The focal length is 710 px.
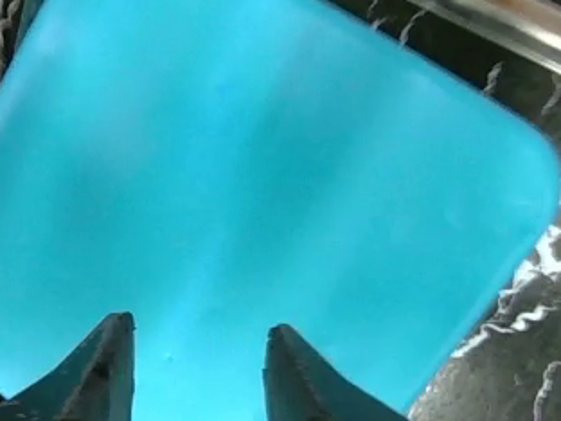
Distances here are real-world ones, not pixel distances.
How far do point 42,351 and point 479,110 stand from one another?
6.80 inches

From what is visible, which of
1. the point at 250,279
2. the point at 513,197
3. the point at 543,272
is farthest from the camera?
the point at 543,272

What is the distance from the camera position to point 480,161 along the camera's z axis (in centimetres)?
21.8

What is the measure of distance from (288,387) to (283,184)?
12.5 centimetres

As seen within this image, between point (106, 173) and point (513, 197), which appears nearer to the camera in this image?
point (513, 197)

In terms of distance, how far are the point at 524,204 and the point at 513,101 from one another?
0.072 meters

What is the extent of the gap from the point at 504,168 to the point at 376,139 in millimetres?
38

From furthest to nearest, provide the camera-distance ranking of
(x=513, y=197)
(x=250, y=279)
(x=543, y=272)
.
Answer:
(x=543, y=272)
(x=250, y=279)
(x=513, y=197)

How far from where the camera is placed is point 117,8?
0.242 meters

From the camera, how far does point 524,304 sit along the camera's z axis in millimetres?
283

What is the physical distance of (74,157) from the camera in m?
0.248

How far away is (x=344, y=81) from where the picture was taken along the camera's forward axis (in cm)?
22.6

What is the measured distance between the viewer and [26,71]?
250 millimetres

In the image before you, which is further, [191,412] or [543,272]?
[543,272]

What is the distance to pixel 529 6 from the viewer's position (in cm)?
26.9

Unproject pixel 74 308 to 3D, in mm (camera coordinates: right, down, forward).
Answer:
(-76, 36, 251)

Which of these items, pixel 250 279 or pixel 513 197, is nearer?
pixel 513 197

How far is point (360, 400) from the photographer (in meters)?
0.100

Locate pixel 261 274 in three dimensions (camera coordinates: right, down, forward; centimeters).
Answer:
(-0.7, 2.2, 23.7)

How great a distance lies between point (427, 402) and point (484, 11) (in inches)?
6.06

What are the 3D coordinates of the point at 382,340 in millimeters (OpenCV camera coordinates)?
(32, 42, 228)

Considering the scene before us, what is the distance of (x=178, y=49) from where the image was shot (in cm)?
23.8

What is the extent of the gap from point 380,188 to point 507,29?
0.287 ft
